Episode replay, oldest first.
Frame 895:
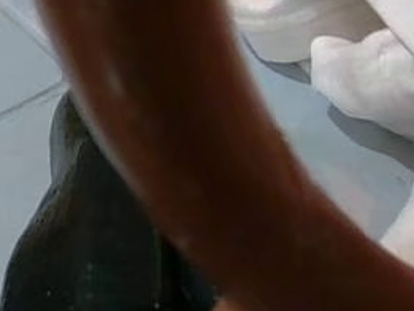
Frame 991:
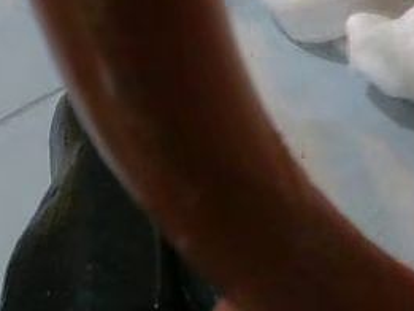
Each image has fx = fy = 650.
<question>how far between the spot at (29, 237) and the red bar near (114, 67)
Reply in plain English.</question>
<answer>The distance is about 1.3 inches.</answer>
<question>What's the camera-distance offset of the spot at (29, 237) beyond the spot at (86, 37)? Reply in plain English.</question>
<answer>The spot at (29, 237) is farther by 1.0 inches.</answer>
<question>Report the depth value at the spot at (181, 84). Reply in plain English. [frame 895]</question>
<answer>2.1 inches, roughly.</answer>
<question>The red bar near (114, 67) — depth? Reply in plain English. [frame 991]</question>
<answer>Approximately 2.0 inches.</answer>
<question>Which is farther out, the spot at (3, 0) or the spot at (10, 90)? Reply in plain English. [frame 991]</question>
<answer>That's the spot at (3, 0).</answer>
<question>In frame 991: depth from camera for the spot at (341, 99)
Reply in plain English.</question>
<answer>It's 7.3 inches away.</answer>
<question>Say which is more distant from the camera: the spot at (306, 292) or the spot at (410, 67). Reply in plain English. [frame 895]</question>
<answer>The spot at (410, 67).</answer>
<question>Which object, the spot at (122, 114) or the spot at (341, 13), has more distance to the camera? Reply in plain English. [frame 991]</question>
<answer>The spot at (341, 13), by depth.</answer>
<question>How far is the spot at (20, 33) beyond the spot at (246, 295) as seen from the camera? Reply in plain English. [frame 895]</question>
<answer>It's 5.7 inches deeper.</answer>
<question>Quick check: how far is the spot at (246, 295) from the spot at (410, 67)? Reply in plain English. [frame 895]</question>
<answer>About 4.7 inches apart.</answer>
